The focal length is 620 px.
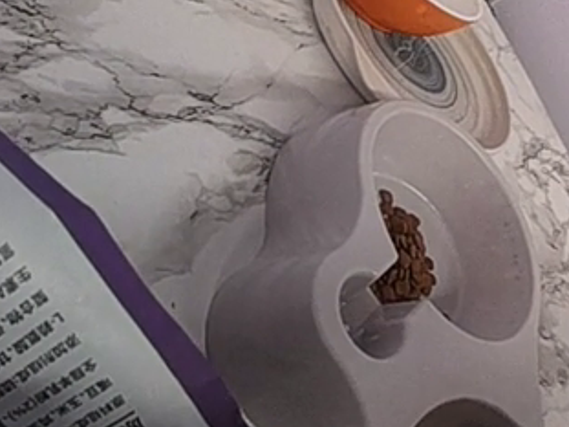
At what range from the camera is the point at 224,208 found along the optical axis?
27.7 centimetres

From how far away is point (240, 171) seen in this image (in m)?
0.293

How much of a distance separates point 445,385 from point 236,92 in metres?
0.178

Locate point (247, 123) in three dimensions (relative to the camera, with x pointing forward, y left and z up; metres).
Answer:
(0.311, 0.018, 0.045)

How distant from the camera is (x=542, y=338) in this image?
39.9 centimetres

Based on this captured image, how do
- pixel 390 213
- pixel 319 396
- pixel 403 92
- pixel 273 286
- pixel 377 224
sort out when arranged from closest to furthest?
pixel 319 396 → pixel 273 286 → pixel 377 224 → pixel 390 213 → pixel 403 92

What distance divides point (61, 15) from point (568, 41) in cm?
56.7

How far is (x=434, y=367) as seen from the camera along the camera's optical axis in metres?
0.237

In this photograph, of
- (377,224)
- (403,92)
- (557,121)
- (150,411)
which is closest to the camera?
(150,411)

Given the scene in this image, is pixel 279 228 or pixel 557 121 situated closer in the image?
pixel 279 228

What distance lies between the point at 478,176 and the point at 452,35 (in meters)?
0.199

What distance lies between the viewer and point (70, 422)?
11.0 cm

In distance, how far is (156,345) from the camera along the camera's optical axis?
0.122 metres

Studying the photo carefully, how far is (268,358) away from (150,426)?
0.106 m

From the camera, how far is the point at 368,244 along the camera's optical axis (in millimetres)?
244

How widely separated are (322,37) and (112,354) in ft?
1.040

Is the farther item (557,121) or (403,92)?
(557,121)

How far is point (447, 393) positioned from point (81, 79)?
8.08 inches

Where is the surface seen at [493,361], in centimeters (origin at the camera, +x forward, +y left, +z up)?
(26.3, -9.5, -6.4)

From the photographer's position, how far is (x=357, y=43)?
0.360 metres

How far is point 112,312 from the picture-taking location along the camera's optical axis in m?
0.116

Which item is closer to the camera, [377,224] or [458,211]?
[377,224]

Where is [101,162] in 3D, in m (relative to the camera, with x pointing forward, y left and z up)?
(0.248, 0.075, 0.022)
